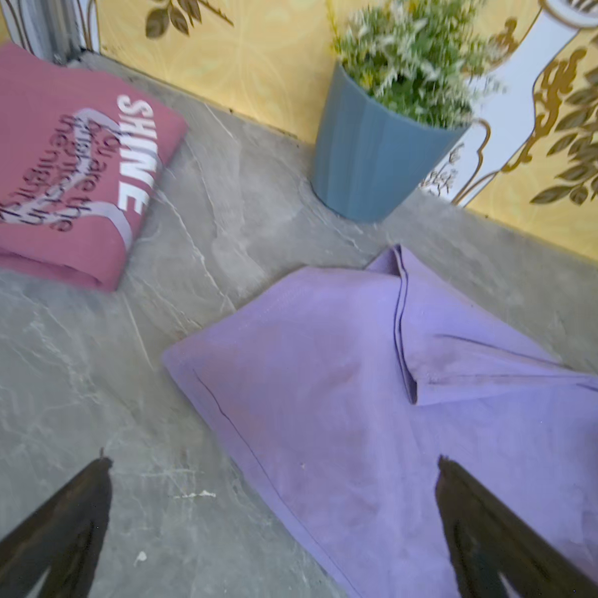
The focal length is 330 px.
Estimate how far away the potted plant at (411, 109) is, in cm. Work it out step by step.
Physical size ≈ 12.9 cm
Opposite edges: (326, 100), (471, 116)
Apparent size = √((471 − 326)² + (116 − 100)²) = 146 px
Distance from the camera = focal length × physical size / apparent size = 330 × 12.9 / 146 = 29.2 cm
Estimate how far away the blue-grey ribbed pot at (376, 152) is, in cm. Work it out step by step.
Physical size ≈ 11.4 cm
Opposite edges: (341, 215), (393, 112)
Apparent size = √((393 − 341)² + (215 − 112)²) = 115 px
Distance from the camera = focal length × physical size / apparent size = 330 × 11.4 / 115 = 32.7 cm
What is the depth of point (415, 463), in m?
0.248
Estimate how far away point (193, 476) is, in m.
0.209
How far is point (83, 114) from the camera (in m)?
0.304
